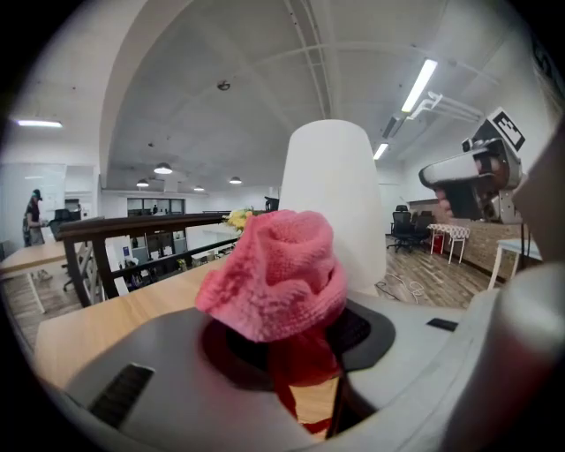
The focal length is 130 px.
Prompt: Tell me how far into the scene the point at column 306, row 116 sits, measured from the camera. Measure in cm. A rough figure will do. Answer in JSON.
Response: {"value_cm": 286}

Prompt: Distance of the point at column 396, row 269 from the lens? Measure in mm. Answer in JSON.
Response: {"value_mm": 2084}

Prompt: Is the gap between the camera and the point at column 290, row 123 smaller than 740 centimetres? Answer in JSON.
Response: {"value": true}

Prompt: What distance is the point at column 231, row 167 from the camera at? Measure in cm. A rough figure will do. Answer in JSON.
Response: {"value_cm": 558}

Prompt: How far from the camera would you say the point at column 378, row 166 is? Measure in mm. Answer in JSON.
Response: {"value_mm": 4577}

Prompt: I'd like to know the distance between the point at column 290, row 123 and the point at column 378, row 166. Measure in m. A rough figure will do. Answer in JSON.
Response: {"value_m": 3.78}

